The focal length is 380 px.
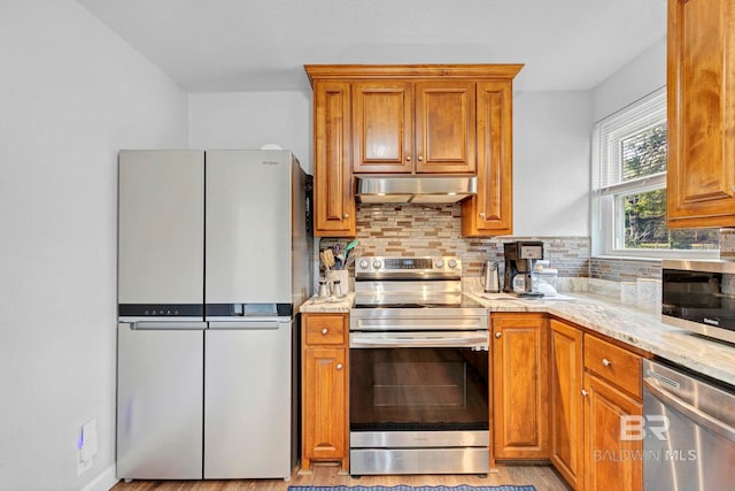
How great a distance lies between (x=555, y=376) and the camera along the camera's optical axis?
204 cm

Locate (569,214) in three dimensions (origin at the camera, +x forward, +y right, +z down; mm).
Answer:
(2830, 1520, -234)

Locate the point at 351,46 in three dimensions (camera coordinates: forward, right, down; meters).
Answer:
(2.20, -0.09, -1.17)

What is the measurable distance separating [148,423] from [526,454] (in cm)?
209

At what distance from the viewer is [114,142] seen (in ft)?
6.59

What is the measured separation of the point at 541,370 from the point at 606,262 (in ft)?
3.45

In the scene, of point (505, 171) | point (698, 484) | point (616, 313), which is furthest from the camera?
point (505, 171)

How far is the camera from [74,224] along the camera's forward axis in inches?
68.5

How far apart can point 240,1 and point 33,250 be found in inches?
56.3

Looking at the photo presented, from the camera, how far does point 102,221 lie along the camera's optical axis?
75.9 inches

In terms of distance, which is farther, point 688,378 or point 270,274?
point 270,274

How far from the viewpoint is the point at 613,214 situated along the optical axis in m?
2.67

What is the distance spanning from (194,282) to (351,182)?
1.12 m

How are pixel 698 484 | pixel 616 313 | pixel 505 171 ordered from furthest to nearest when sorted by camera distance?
pixel 505 171, pixel 616 313, pixel 698 484

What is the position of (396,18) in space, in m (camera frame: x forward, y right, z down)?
(1.93, 0.15, -1.16)

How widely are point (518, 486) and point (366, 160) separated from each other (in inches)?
80.9

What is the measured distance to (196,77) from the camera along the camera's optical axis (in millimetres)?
2594

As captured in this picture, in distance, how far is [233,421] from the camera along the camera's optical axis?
203 centimetres

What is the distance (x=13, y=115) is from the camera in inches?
57.6

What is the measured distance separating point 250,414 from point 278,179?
50.3 inches

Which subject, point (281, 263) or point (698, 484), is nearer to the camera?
point (698, 484)

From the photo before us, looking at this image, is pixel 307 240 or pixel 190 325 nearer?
pixel 190 325

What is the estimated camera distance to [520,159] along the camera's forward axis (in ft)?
9.33
